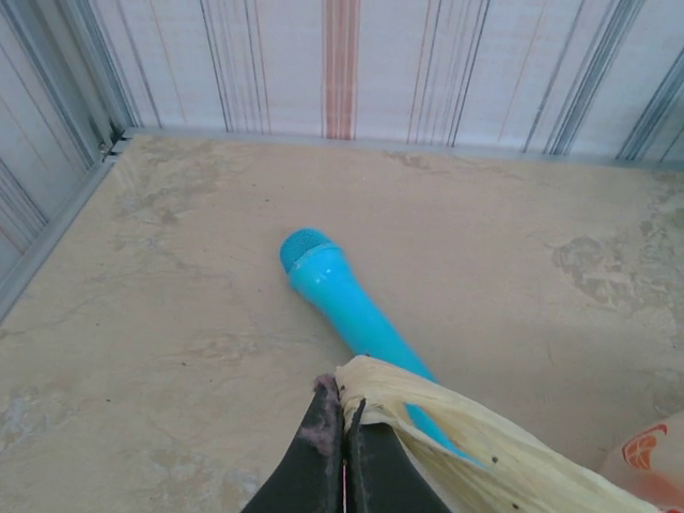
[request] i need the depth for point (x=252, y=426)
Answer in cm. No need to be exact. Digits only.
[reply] 27
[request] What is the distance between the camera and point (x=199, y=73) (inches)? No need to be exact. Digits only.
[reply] 19
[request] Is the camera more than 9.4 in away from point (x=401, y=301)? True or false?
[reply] true
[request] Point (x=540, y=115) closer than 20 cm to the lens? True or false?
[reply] false
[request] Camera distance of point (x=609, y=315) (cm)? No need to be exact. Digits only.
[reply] 33
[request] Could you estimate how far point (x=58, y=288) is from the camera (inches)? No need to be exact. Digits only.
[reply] 14
